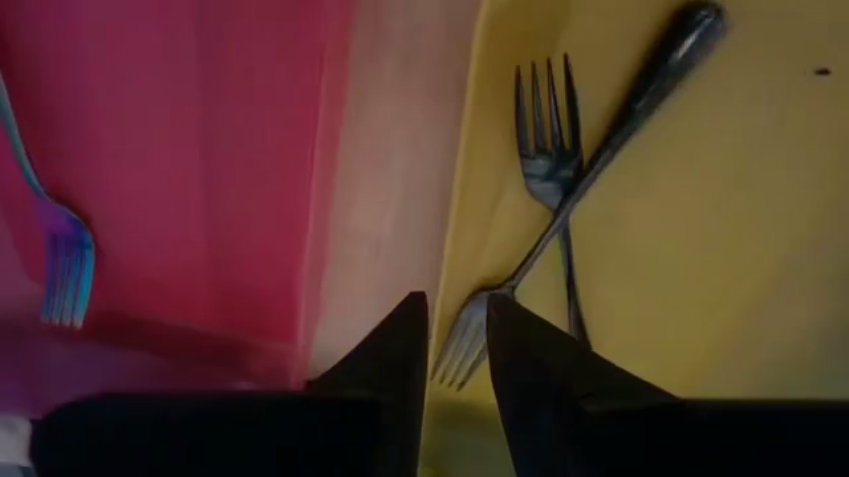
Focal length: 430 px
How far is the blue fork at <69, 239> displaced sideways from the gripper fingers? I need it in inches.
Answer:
Left 7.8 inches
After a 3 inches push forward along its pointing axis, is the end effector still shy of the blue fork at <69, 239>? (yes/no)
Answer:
Yes
